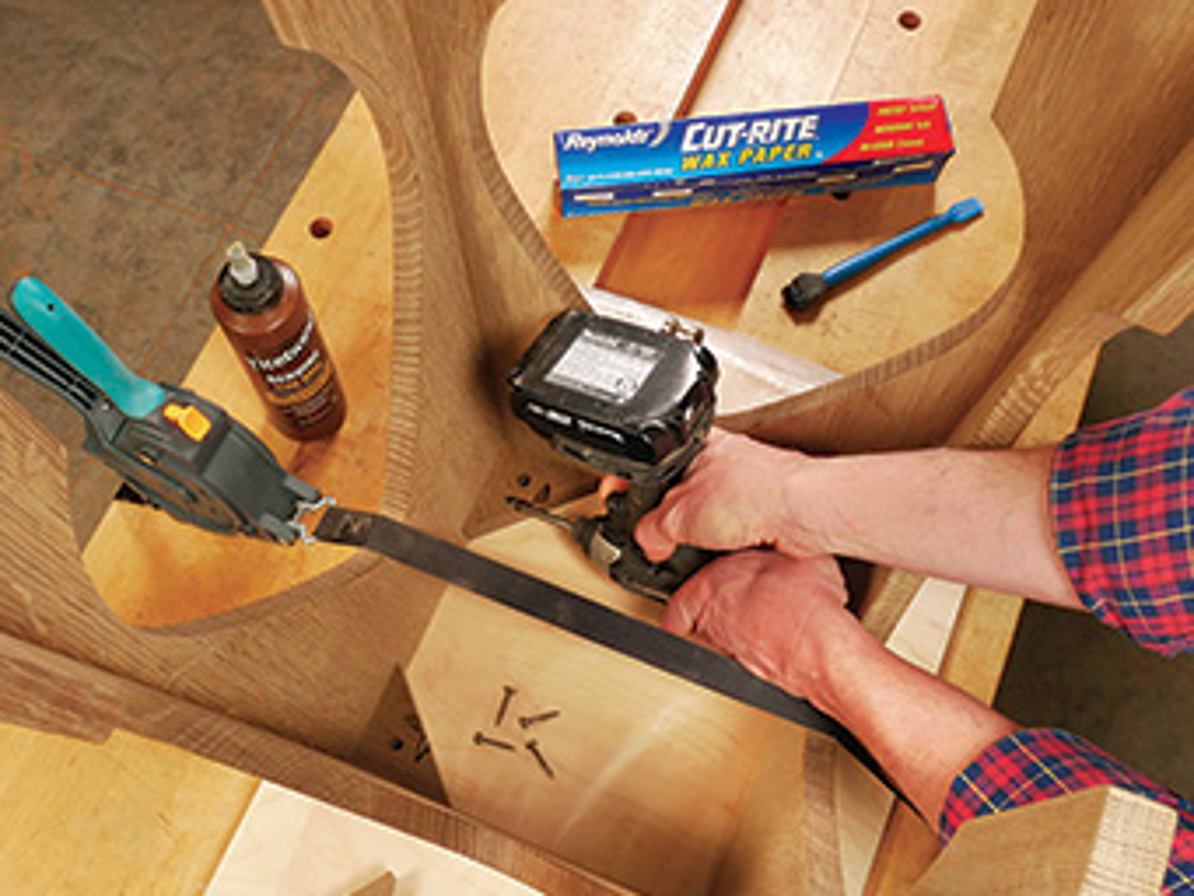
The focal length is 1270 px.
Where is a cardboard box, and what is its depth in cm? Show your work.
Pixel: (754, 155)
Endpoints: (558, 173), (950, 134)
Span in pixels = √((950 − 558)² + (173 − 134)²) = 394 px
Actual span ≈ 32.5 cm
Distance = focal length × actual span ÷ span in pixels = 1270 × 32.5 ÷ 394 = 104.8 cm
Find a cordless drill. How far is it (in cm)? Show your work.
Pixel: (621, 428)
Endpoints: (600, 316), (653, 596)
Span in pixels = √((653 − 600)² + (596 − 316)²) = 285 px
Actual span ≈ 18.6 cm
Distance = focal length × actual span ÷ span in pixels = 1270 × 18.6 ÷ 285 = 82.9 cm
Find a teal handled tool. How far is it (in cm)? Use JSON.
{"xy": [278, 505], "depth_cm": 87.2}
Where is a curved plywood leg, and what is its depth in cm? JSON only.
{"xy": [1136, 152], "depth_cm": 81.4}
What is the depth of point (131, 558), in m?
0.97
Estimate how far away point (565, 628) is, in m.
0.90
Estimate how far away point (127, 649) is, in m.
0.68
